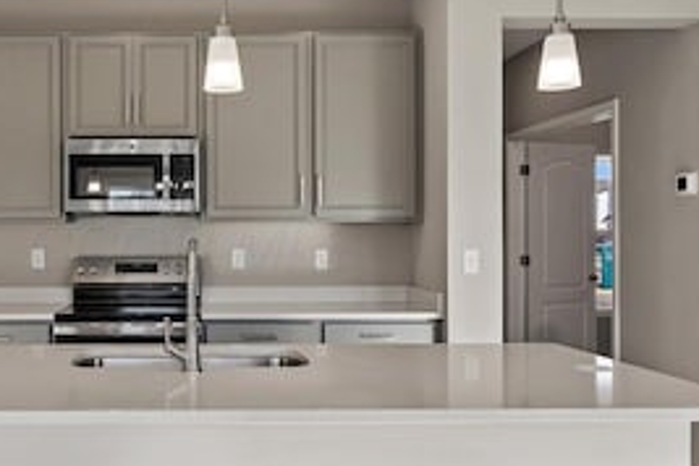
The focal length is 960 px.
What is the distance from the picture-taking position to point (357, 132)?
4.94 metres

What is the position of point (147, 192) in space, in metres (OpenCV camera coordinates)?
(-1.02, -0.20, 4.74)

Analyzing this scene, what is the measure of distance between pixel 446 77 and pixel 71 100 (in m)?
1.85

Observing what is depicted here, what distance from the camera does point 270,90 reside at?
16.0ft

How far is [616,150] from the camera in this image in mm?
5695

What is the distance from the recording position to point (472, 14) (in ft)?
14.9

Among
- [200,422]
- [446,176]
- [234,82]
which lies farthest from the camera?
[446,176]

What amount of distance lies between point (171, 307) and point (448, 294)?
1.40 m

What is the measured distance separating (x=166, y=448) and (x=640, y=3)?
11.2ft

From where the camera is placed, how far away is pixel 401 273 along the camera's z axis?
17.4 feet

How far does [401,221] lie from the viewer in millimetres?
5112

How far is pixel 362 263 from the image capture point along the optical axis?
5.29 m

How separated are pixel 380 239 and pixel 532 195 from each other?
260 centimetres

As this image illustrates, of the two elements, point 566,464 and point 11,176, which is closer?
point 566,464

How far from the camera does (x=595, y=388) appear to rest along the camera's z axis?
239cm

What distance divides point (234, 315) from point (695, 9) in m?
2.57

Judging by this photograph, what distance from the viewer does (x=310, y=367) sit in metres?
2.66

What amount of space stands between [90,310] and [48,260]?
435mm

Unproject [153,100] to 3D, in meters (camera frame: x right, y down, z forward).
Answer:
(-1.01, -0.68, 4.80)

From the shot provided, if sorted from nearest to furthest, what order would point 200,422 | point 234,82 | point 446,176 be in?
point 200,422 → point 234,82 → point 446,176

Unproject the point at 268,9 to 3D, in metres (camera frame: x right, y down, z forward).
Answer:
(-0.45, -1.21, 5.20)

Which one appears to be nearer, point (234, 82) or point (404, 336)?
point (234, 82)
